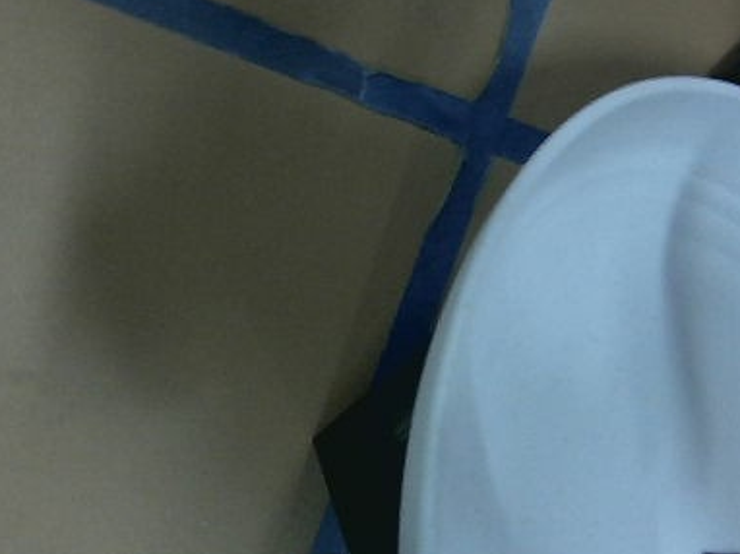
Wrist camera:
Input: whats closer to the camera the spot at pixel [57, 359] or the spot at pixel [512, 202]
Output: the spot at pixel [512, 202]
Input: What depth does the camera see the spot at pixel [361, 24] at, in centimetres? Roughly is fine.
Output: 21 centimeters
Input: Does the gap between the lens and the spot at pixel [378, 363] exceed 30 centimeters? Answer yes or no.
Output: no
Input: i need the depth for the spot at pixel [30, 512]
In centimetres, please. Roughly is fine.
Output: 21 centimeters
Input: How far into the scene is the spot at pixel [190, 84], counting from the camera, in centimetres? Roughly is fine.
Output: 20 centimeters
